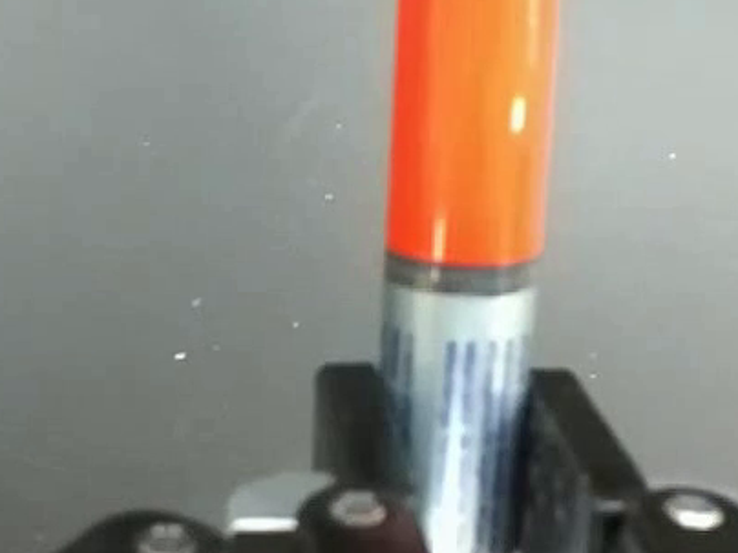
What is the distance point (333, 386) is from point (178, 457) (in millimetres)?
151

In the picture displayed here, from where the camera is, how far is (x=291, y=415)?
12.29 inches

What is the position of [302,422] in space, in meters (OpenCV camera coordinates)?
(-0.016, 0.034, 0.312)

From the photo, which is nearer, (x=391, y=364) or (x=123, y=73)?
(x=391, y=364)

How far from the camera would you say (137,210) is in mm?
313

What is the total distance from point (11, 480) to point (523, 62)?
0.188 m

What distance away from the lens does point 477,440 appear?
0.161 m

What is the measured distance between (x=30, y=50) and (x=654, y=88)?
0.153 meters

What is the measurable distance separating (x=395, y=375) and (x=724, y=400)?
191mm

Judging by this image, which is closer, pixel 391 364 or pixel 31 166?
pixel 391 364

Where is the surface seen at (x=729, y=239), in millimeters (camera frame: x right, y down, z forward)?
(87, -9, 340)

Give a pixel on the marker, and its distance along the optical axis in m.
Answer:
(475, 106), 0.152 m

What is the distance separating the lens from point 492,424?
0.162 meters

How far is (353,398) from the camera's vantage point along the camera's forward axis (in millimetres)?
158

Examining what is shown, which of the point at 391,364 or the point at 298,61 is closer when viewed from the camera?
the point at 391,364

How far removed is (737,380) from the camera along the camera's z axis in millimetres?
335

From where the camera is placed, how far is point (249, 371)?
31.2 cm

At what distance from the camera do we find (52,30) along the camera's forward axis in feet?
1.036
